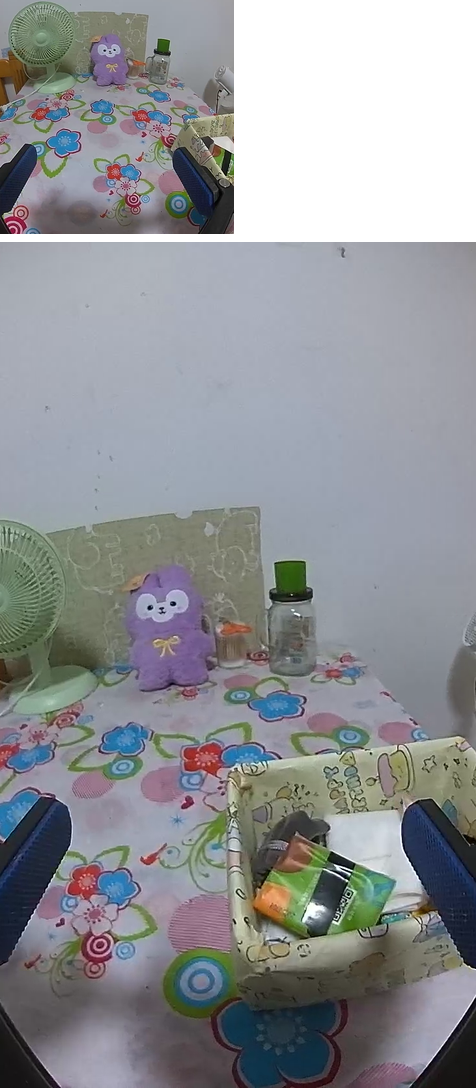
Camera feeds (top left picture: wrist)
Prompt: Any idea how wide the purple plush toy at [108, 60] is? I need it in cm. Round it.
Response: The purple plush toy at [108, 60]: about 12 cm.

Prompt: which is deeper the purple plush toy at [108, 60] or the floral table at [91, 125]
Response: The more distant is the purple plush toy.

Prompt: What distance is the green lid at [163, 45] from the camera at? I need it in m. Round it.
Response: About 0.60 m.

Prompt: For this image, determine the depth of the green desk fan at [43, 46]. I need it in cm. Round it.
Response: The depth is 45 cm.

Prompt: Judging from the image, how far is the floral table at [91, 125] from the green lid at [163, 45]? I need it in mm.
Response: Estimated: 424 mm.

